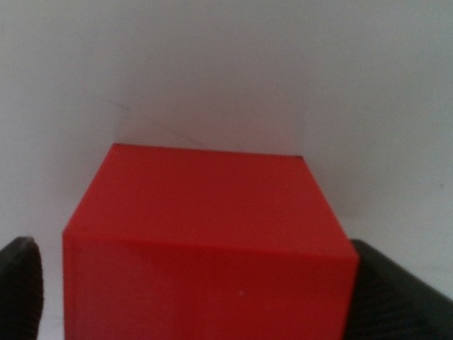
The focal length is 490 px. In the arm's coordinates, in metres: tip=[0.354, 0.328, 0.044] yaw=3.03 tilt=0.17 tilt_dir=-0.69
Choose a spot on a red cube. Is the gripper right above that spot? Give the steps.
Red cube: pixel (207, 243)
Spot straight below the gripper: (185, 275)
Gap right in the picture ≈ 0.005 m
Gap up in the picture ≈ 0.021 m
Picture right, in the arm's axes = (cos(yaw), sin(yaw)) = (cos(3.03), sin(3.03)) = (-0.994, 0.111)
Picture up, in the arm's axes = (-sin(yaw), cos(yaw)) = (-0.111, -0.994)
Move = gap right × picture right + gap up × picture up = 0.005 × (-0.994, 0.111) + 0.021 × (-0.111, -0.994) = (-0.007, -0.020) m
Target = tip + move = (0.354, 0.328) + (-0.007, -0.020) = (0.347, 0.308) m
Distance to move = √((-0.007)² + (-0.020)²) = 0.021 m
Lined up (within 0.02 m)? 0.021 ≥ 0.02, so no
